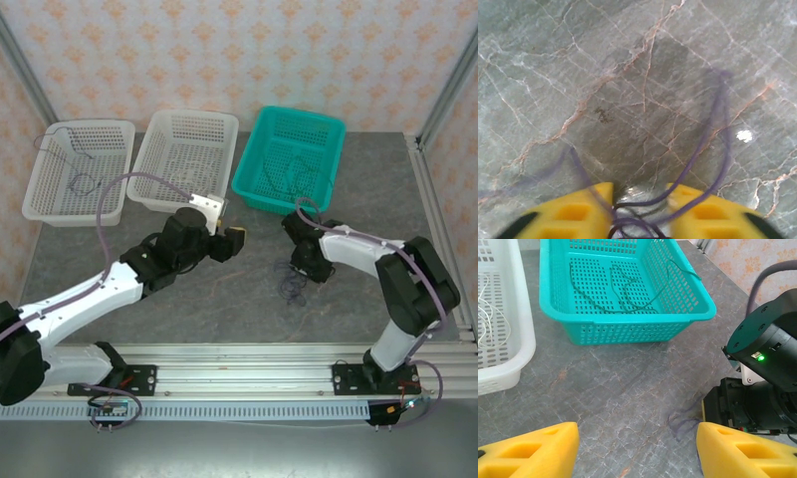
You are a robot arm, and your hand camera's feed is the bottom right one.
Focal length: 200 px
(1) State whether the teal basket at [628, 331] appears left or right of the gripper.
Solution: left
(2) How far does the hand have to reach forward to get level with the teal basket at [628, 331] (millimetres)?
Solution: 232 millimetres
